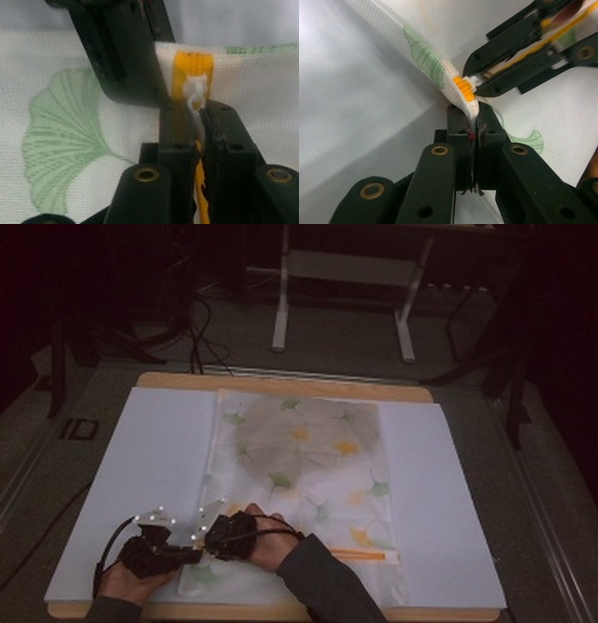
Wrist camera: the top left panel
Q: Check whether the distance from the camera to the spot at pixel (176,87) exceeds 20 cm. Write 1 for yes and 0 for no.
A: 0
Q: Let me know the depth of the orange zipper tape at (190,64). In centimeters, please.
A: 10.1 cm
Q: Estimate how far from the lens the spot at pixel (160,179) is. In centimeters, please.
A: 6.9 cm
Q: distance from camera to the spot at pixel (293,27)? In centimeters, please.
A: 14.0 cm
Q: The spot at pixel (295,143) vs the spot at pixel (271,220): is the first one nearer the camera? Write 1 for yes and 0 for no.
A: 0
Q: distance from camera to the spot at pixel (19,61)? In centimeters, please.
A: 13.1 cm
Q: What's the depth of the spot at pixel (186,206) in this frame? In centimeters, please.
A: 7.6 cm
